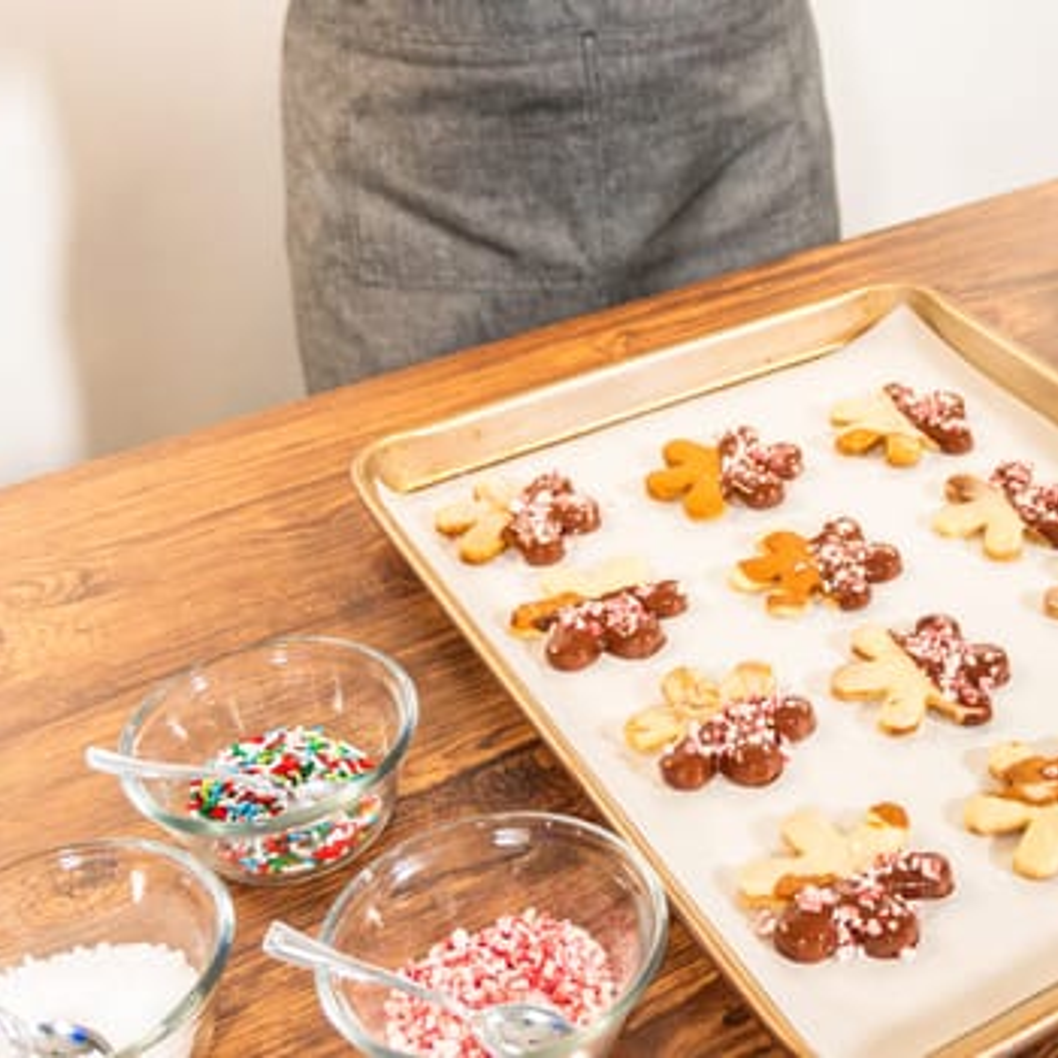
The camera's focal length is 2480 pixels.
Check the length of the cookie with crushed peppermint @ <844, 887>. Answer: 8.2cm
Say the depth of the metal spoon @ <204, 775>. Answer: 101.6cm
